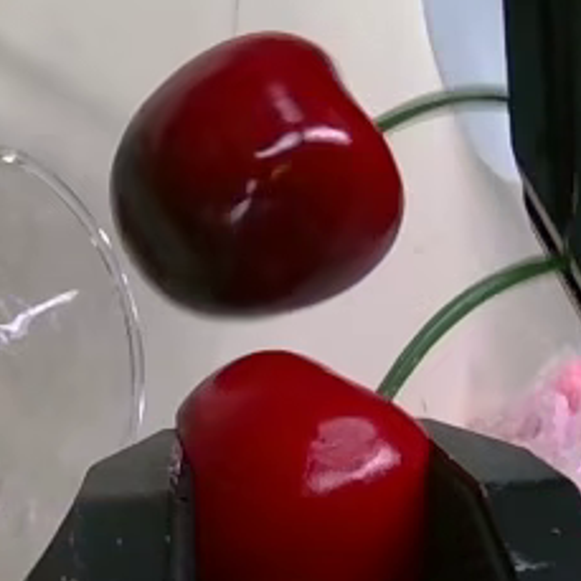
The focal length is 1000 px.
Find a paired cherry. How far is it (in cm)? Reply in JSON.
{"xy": [252, 178], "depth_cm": 9.7}
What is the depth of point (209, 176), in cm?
9.8
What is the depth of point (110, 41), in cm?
32.3
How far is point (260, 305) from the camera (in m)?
0.11
